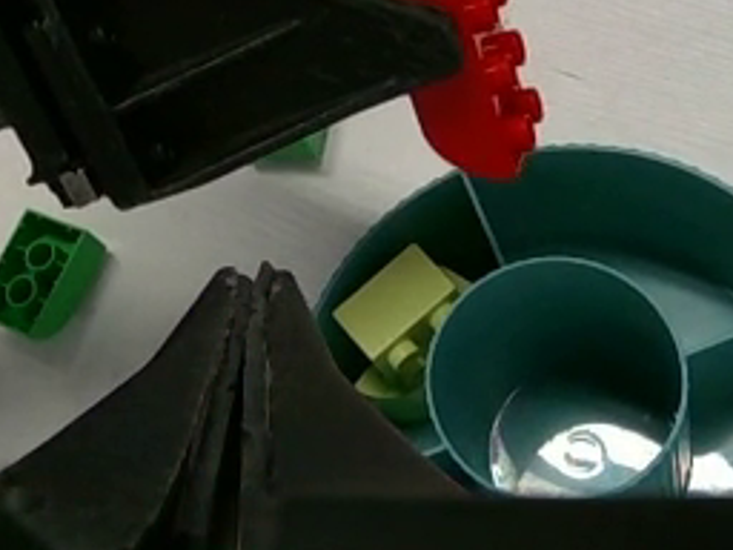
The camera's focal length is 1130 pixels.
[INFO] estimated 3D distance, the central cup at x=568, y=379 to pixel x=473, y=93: 130 mm
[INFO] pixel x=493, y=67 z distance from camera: 260 mm
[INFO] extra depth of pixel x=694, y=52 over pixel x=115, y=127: 178 mm
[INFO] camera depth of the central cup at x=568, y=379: 360 mm
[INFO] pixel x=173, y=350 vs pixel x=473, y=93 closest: pixel x=173, y=350
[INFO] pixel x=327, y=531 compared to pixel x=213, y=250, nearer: pixel x=327, y=531
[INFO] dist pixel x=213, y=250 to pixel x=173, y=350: 337 mm
